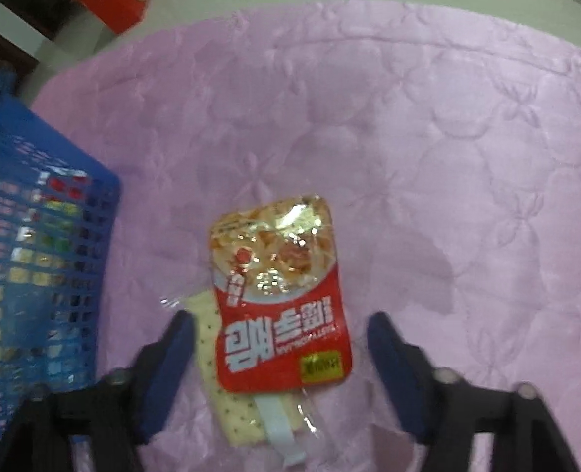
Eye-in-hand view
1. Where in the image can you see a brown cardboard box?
I don't see any brown cardboard box in this image.
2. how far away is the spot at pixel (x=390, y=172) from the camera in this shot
That's 14.5 centimeters.
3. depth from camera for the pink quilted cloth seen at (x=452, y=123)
14.0 centimeters from the camera.
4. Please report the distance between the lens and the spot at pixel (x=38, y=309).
Roughly 12.9 centimeters from the viewpoint.
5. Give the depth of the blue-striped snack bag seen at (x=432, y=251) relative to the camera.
There isn't a blue-striped snack bag in this view.
